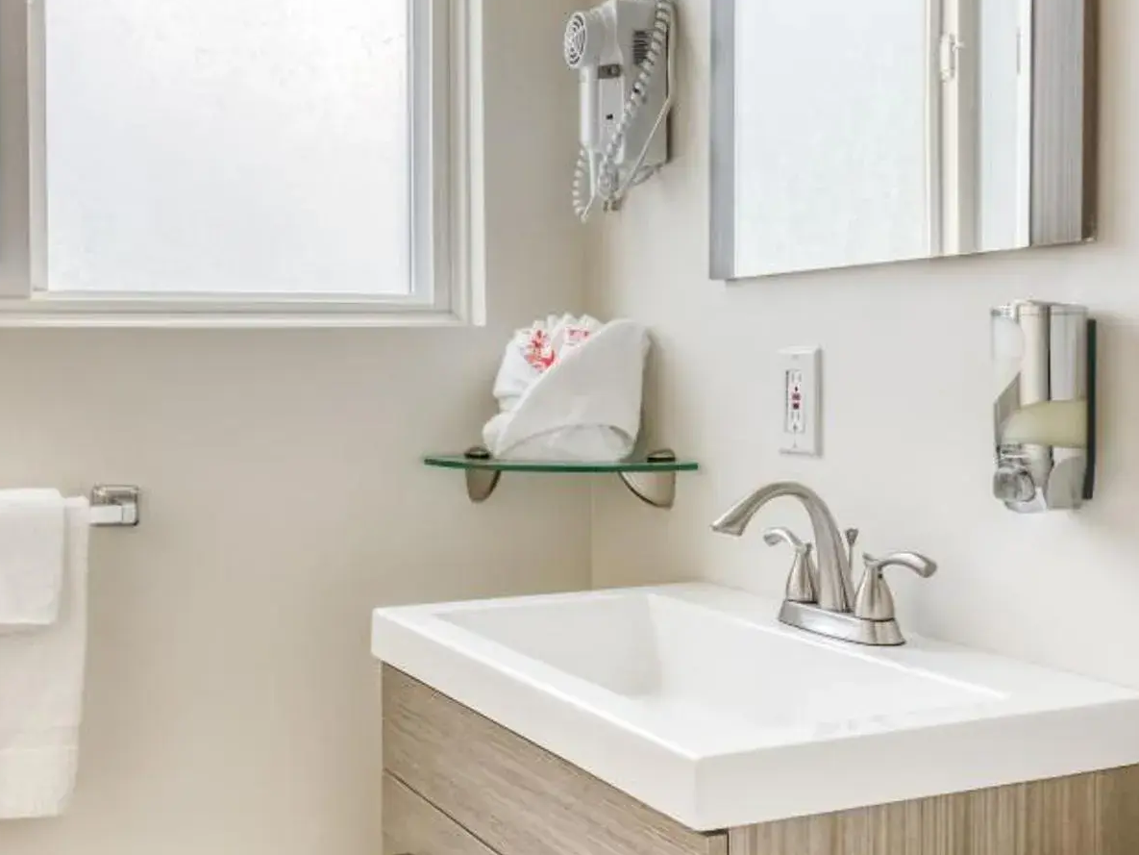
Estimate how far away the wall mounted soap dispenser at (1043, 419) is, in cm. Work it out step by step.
Edge pixels: (1043, 301), (1042, 512)
True size ≈ 18.0 cm
Apparent size = √((1043 - 1042)² + (512 - 301)²) = 211 px
Focal length ≈ 1490 px
Depth = focal length × true size / apparent size = 1490 × 18.0 / 211 = 127.1 cm
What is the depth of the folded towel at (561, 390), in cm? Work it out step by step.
Edge pixels: (493, 389), (644, 389)
True size ≈ 19.6 cm
Apparent size = 644 - 493 = 151 px
Depth = focal length × true size / apparent size = 1490 × 19.6 / 151 = 193.4 cm
